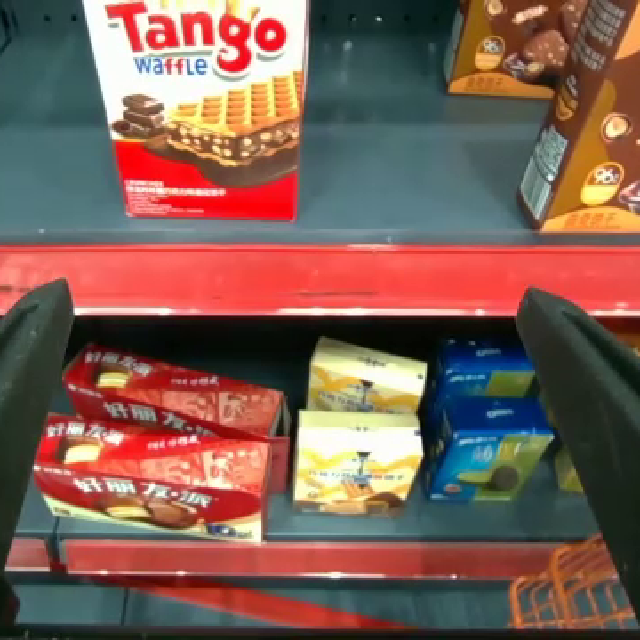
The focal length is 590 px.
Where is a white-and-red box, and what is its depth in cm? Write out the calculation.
Location: (196, 98)
Edges: (105, 110), (303, 110)
Span in the image = 303 − 105 = 198 px
Actual span ≈ 10.9 cm
Distance = focal length × actual span ÷ span in the image = 590 × 10.9 ÷ 198 = 32.5 cm
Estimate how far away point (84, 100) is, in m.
0.466
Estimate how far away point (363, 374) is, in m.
0.628
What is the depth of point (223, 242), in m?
0.352
